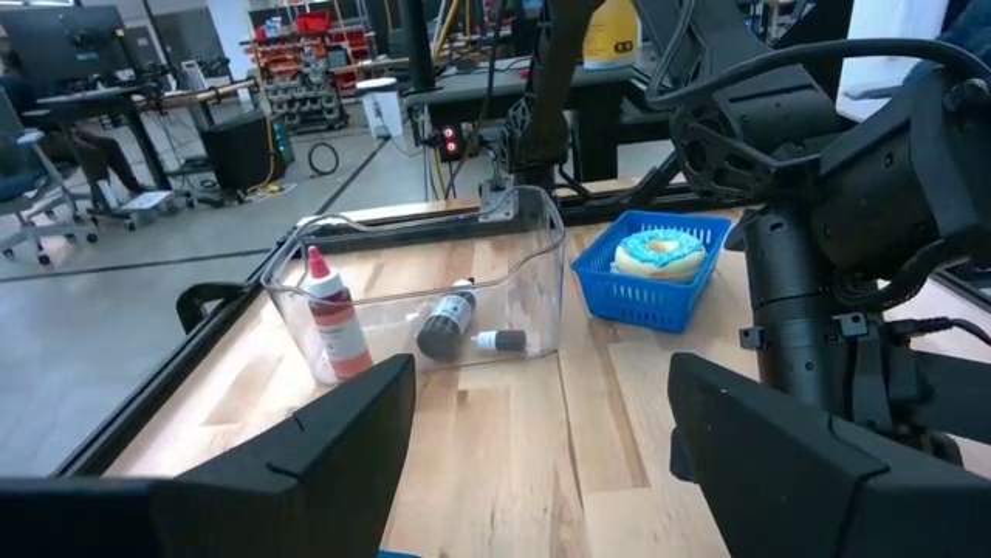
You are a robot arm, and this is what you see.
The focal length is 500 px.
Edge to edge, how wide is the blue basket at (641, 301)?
11.7 centimeters.
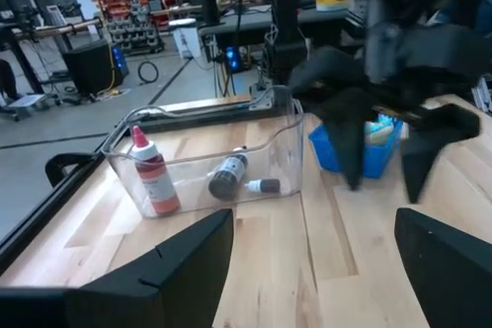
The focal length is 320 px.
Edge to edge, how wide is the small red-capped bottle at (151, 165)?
3.3 centimeters.
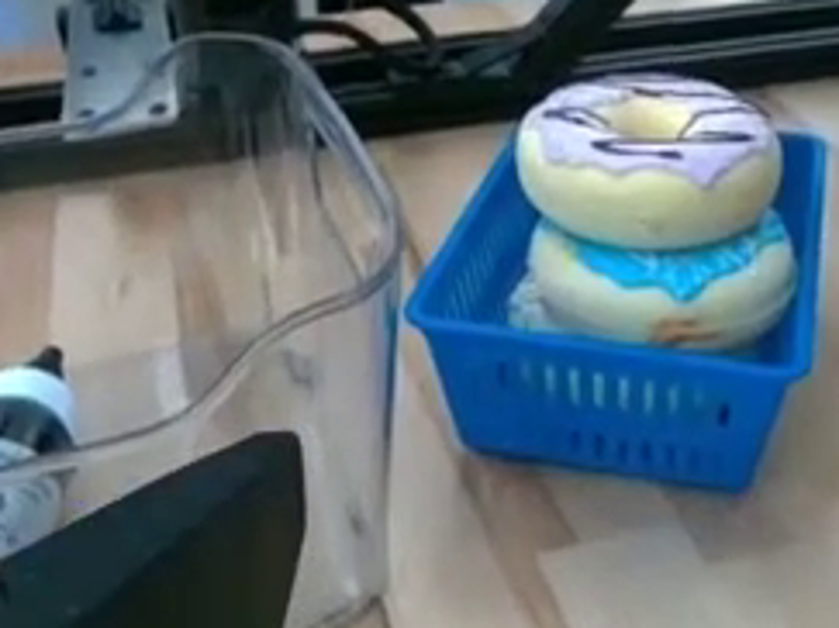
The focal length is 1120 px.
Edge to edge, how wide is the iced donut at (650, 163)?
7.7 centimeters.
